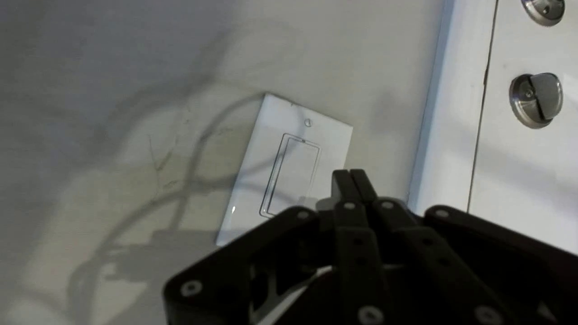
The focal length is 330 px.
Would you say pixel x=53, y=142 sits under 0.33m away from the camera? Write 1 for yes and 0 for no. 1
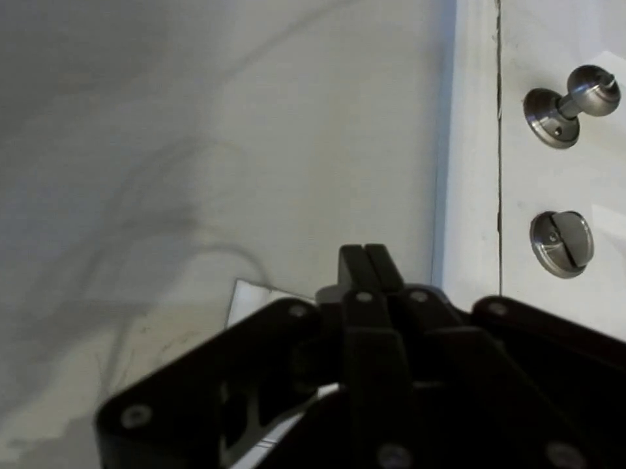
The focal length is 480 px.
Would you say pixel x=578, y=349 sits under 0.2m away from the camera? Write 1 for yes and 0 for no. 1
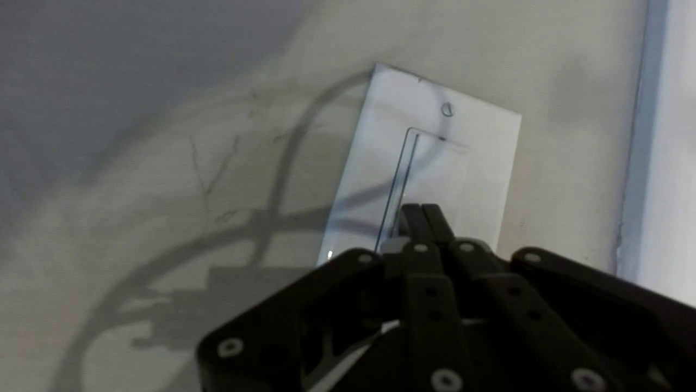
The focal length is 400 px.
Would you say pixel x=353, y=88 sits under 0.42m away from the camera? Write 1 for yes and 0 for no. 1
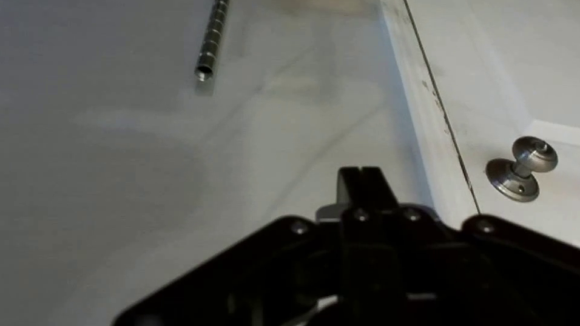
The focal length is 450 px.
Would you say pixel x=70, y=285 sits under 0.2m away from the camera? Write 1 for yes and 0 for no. 0
